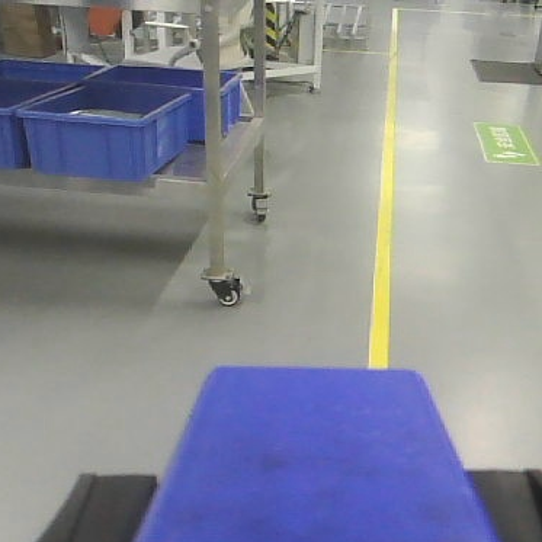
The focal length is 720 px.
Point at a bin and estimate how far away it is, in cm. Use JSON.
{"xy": [99, 130], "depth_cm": 190.6}
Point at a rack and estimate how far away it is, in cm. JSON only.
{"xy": [205, 166], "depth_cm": 199.4}
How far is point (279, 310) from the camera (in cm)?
220.7
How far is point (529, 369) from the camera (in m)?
1.974
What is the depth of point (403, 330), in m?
2.133
